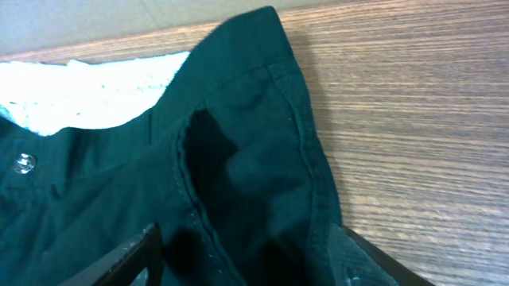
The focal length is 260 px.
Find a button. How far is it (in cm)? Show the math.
Pixel: (25, 162)
Edges: (22, 173), (28, 154)
Apparent span = √((28 - 22)² + (173 - 154)²) = 20 px
True span ≈ 1.4 cm
Depth = focal length × true span / apparent span = 260 × 1.4 / 20 = 18.2 cm
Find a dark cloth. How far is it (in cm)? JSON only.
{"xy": [211, 169], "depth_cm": 14.1}
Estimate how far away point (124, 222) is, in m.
0.15
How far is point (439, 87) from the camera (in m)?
0.14
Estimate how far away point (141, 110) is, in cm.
19.5
